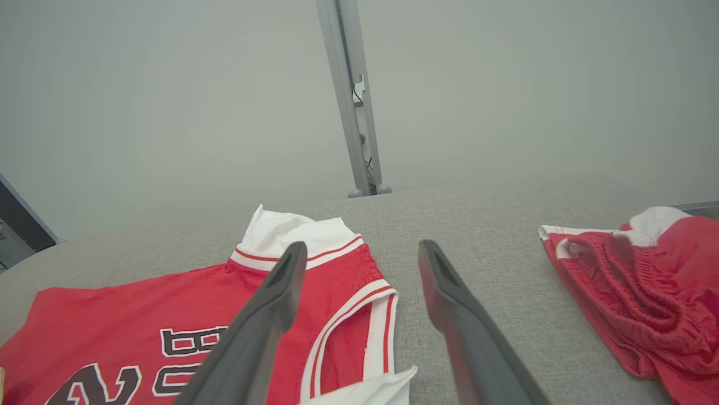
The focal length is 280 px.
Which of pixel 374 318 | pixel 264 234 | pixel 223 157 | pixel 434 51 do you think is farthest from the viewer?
pixel 223 157

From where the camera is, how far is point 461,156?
2.226 ft

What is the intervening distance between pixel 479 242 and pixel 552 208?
0.367 feet

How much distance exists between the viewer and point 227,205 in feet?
2.56

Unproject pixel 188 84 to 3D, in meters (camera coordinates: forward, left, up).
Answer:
(0.621, 0.388, 0.318)

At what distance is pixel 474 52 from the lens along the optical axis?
56.1cm

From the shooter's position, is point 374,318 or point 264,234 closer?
point 374,318

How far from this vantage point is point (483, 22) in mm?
533

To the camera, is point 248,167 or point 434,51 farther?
point 248,167

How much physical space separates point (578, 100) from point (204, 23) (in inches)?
32.09

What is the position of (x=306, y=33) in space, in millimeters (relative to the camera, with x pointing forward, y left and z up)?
(565, 107, 394)

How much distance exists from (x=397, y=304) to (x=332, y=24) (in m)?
0.58

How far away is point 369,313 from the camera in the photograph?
23.1 centimetres

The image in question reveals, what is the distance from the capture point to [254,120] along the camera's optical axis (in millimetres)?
659

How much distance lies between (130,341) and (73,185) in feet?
2.70

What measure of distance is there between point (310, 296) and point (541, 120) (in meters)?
0.66

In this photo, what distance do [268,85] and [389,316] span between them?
0.60m

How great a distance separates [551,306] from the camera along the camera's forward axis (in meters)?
0.22

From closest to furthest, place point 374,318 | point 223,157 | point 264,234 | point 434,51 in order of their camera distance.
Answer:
point 374,318 → point 264,234 → point 434,51 → point 223,157

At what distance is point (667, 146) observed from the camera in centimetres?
62.2

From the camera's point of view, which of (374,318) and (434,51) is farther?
(434,51)

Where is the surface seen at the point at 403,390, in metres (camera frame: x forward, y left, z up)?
(0.179, -0.029, -0.109)

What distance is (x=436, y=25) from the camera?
54.3 centimetres
